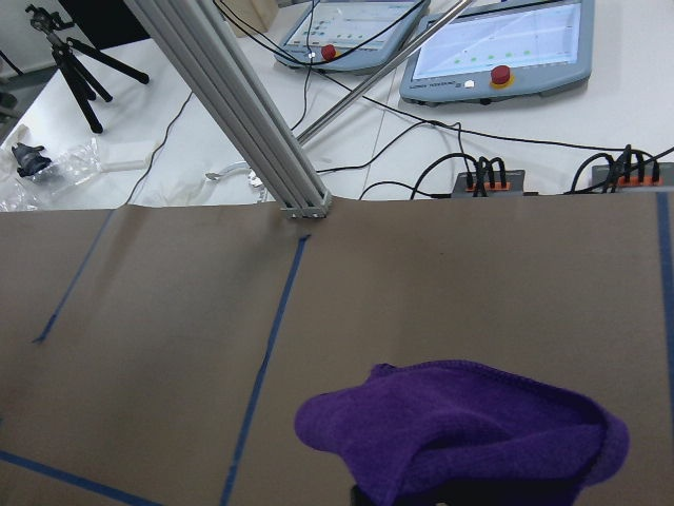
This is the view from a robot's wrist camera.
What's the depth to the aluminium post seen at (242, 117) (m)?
0.513 metres
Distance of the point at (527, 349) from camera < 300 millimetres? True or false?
false
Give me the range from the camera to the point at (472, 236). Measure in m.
0.550 metres
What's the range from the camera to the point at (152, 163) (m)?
1.067 metres
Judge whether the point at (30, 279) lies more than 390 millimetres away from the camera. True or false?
true
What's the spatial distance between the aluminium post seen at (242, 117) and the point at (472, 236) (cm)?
28.3 centimetres
